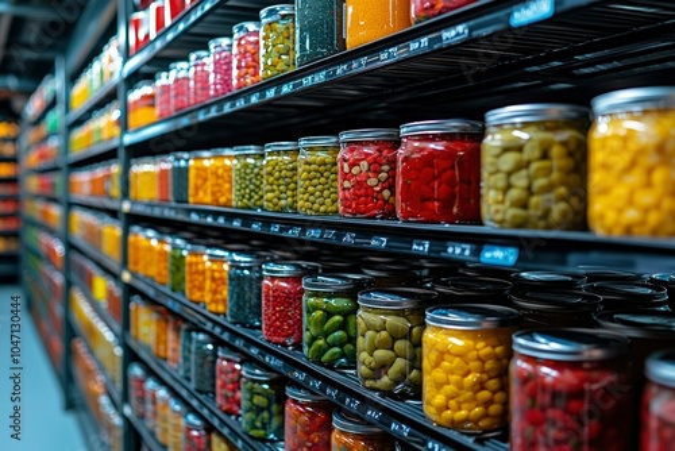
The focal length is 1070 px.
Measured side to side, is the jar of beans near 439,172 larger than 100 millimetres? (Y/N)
N

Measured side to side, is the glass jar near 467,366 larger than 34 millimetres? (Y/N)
Y

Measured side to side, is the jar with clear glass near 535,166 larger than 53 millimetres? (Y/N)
Y

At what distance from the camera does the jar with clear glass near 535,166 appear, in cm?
Approximately 92.0 centimetres.

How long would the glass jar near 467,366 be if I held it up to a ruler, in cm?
Roughly 12.0 centimetres.

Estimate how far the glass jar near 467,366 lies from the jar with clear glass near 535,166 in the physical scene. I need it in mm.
~213 millimetres

